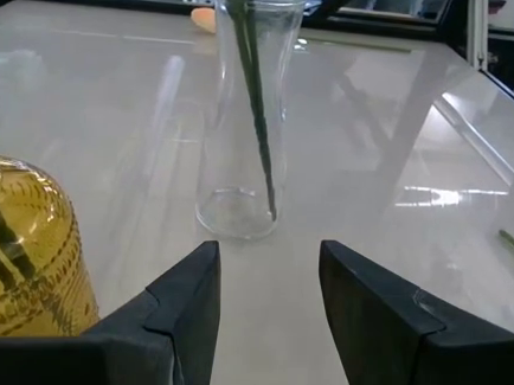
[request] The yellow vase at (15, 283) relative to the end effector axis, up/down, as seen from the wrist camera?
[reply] down: 0.007m
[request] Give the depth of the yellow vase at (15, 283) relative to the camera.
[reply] 0.111m
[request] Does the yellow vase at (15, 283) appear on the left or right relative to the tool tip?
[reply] left
